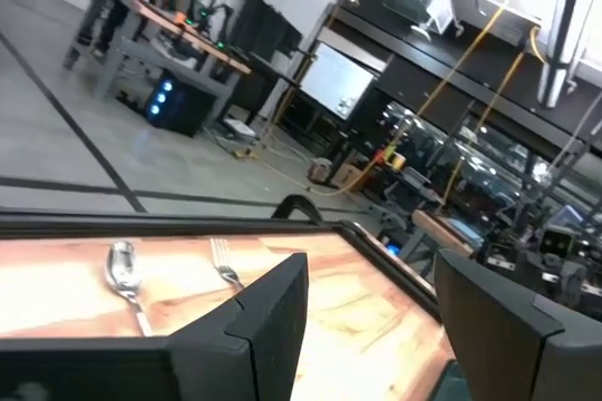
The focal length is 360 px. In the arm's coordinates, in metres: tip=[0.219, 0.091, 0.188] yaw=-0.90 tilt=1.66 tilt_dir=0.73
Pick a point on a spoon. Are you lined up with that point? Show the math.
Spoon: at (124, 277)
Going straight down, the gripper lands: below the image
Gap right in the image ≈ -0.111 m
Gap up in the image ≈ 0.203 m
Image right, in the arm's axes = (cos(yaw), sin(yaw)) = (cos(-0.90), sin(-0.90)) = (0.622, -0.783)
Image up, in the arm's axes = (-sin(yaw), cos(yaw)) = (0.783, 0.622)
Move = gap right × image right + gap up × image up = -0.111 × (0.622, -0.783) + 0.203 × (0.783, 0.622) = (0.090, 0.213) m
Goal = tip + move = (0.219, 0.091) + (0.090, 0.213) = (0.309, 0.304) m
Length of the move = √(0.090² + 0.213²) = 0.231 m
Lined up (within 0.02 m)? 0.231 ≥ 0.02, so no
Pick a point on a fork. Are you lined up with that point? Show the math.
Fork: at (217, 244)
Going straight down, the gripper lands: below the image
Gap right in the image ≈ -0.069 m
Gap up in the image ≈ 0.364 m
Image right, in the arm's axes = (cos(yaw), sin(yaw)) = (cos(-0.90), sin(-0.90)) = (0.622, -0.783)
Image up, in the arm's axes = (-sin(yaw), cos(yaw)) = (0.783, 0.622)
Move = gap right × image right + gap up × image up = -0.069 × (0.622, -0.783) + 0.364 × (0.783, 0.622) = (0.242, 0.280) m
Goal = tip + move = (0.219, 0.091) + (0.242, 0.280) = (0.461, 0.371) m
Length of the move = √(0.242² + 0.280²) = 0.370 m
Lined up (within 0.02 m)? 0.370 ≥ 0.02, so no
